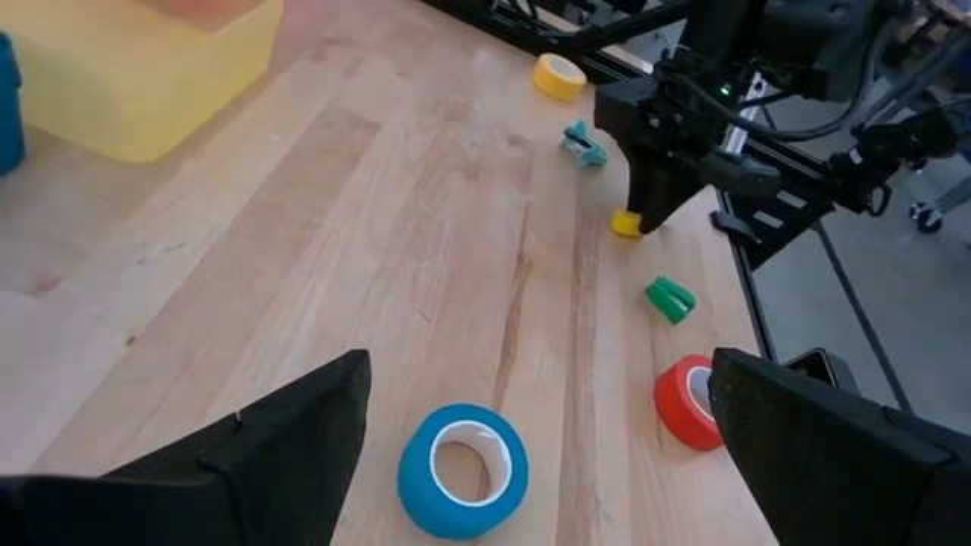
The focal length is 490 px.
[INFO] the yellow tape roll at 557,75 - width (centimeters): 6.0
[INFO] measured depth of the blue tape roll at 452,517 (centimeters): 22.0
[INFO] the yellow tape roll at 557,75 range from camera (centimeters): 56.1
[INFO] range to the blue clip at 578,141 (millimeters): 504
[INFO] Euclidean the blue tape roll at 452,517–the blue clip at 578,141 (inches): 15.5
